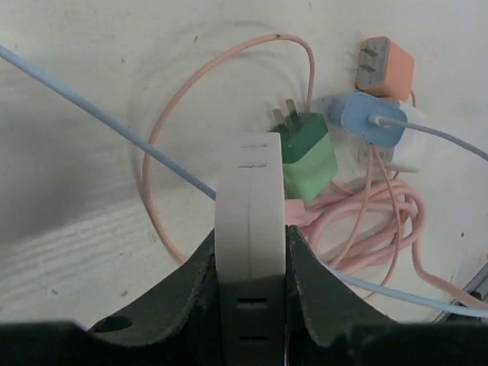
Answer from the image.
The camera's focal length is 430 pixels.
How far should the hand move laterally to line up with the white charger block at x=404, y=157? Right: 4.2 in.
Quick one: lateral offset from the jaws to the blue plug block at x=351, y=109? Right: 2.2 in.
After a 2.6 in push forward along its pointing axis, is the end effector still shy of the white charger block at x=404, y=157? Reply YES or NO. YES.
Compute the depth of the blue plug block at x=351, y=109 in camera coordinates. 11.7 in.
